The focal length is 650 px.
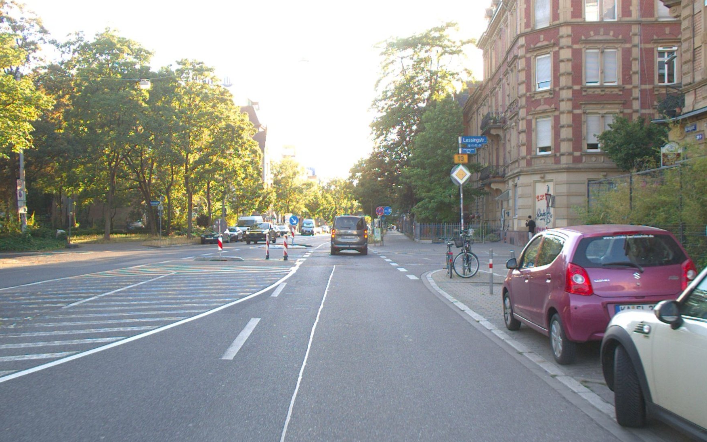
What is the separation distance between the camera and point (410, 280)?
686 inches

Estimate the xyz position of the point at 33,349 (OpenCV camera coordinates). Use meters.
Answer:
(-3.71, 1.42, 7.57)

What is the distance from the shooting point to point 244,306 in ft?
37.9

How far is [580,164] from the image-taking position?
3696 centimetres

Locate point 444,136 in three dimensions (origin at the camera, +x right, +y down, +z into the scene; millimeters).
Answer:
(6949, -6115, 49721)

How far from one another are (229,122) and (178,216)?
21.3m

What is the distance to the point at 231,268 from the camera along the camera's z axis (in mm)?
20765

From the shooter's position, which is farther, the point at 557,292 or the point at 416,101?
the point at 416,101

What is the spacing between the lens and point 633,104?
36758 mm

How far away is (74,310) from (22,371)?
4.58 meters

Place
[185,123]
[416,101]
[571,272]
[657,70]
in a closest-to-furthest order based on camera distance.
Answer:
[571,272] < [657,70] < [185,123] < [416,101]

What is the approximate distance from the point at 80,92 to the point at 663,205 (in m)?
44.3

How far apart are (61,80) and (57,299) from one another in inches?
1530

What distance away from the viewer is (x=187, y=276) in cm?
1797

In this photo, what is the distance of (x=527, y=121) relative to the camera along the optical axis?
3891 cm

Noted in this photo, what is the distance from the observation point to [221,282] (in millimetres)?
16273

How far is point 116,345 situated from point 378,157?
5731 centimetres

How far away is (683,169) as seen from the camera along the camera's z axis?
1392cm

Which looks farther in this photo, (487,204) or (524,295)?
(487,204)

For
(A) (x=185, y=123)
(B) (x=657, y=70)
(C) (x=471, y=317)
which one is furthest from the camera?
(A) (x=185, y=123)

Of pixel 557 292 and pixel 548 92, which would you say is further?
pixel 548 92

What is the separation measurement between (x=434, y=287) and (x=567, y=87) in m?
25.2

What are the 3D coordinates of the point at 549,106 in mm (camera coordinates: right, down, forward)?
(11355, -6325, 37823)
